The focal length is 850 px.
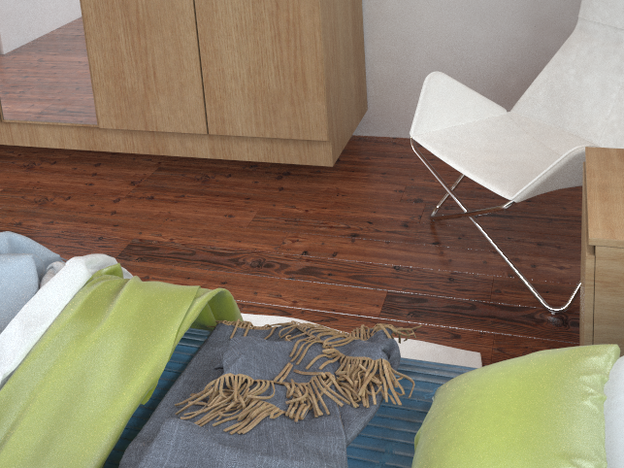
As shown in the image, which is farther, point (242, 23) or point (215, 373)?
point (242, 23)

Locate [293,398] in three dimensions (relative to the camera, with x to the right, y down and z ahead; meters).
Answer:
(-0.03, 0.27, 1.52)

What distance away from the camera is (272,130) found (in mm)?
2896

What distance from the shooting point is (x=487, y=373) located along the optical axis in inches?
55.3

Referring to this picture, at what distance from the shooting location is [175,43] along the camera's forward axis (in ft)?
9.31

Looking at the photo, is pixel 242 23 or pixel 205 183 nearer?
pixel 242 23

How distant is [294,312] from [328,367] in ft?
2.69

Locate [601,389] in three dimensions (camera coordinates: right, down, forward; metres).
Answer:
(0.42, 0.22, 1.34)

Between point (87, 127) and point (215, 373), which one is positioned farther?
point (87, 127)

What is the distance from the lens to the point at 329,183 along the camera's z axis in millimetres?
3094

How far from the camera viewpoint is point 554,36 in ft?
10.0

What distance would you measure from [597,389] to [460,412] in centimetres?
20

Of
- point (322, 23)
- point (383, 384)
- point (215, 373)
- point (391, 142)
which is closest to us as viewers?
point (383, 384)

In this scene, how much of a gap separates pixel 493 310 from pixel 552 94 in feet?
2.49

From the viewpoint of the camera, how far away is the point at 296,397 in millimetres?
1535

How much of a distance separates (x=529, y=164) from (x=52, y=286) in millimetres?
1368

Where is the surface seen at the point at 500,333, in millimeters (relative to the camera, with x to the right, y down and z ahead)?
(473, 239, 2279)

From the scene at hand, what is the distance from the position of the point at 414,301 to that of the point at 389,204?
0.58m

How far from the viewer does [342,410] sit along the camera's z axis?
1494 millimetres

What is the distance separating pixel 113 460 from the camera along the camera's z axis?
4.98 feet

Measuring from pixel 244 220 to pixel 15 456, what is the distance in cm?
154

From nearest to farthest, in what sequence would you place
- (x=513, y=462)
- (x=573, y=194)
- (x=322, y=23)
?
(x=513, y=462) < (x=322, y=23) < (x=573, y=194)

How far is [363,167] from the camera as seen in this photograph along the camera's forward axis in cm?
320
